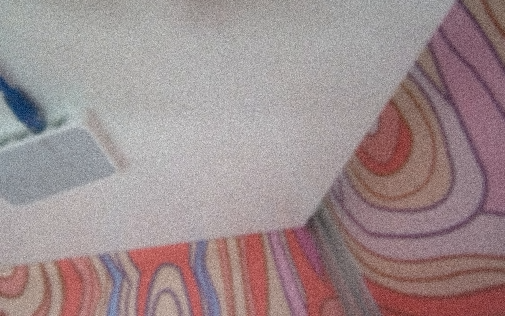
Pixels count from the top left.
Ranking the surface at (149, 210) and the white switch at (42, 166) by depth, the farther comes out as the surface at (149, 210).
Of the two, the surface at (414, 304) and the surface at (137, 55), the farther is the surface at (414, 304).
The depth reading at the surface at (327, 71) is 0.294 m.
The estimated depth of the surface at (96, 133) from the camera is 0.237 m.
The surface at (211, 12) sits 0.212 m from the camera.
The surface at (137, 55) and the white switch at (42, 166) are 0.119 m apart.
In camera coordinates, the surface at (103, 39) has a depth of 0.199 m.
